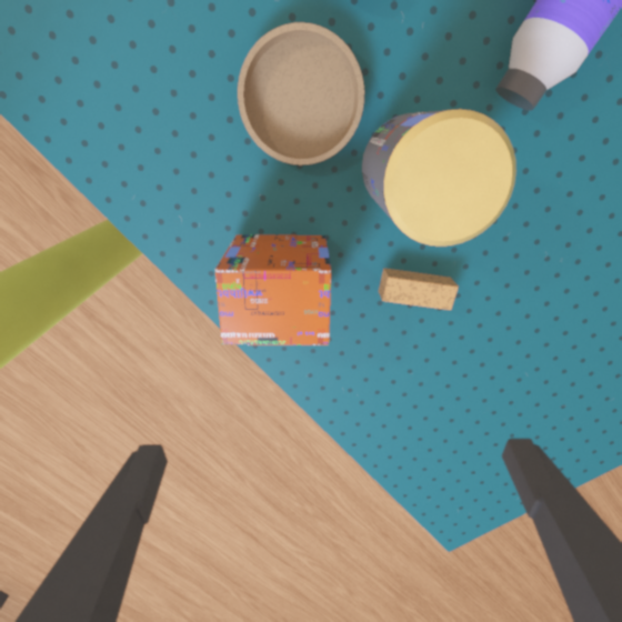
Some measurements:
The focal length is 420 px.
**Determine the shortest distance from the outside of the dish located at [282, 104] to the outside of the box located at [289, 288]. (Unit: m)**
0.058 meters

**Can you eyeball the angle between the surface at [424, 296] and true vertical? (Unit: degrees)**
90 deg

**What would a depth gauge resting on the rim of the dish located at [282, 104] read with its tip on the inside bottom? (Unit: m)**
0.018 meters

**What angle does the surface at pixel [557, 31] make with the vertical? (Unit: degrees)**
66 deg

